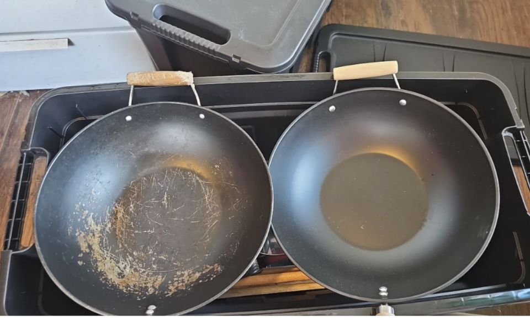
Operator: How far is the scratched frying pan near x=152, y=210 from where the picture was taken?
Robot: ~31.2 in
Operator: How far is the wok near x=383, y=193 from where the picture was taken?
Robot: ~31.7 in
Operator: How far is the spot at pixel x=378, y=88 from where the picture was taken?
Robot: ~30.5 in
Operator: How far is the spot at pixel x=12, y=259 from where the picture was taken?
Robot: ~26.5 in
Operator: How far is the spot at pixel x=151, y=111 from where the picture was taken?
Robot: ~31.1 in
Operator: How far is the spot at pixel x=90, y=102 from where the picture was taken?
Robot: ~30.6 in
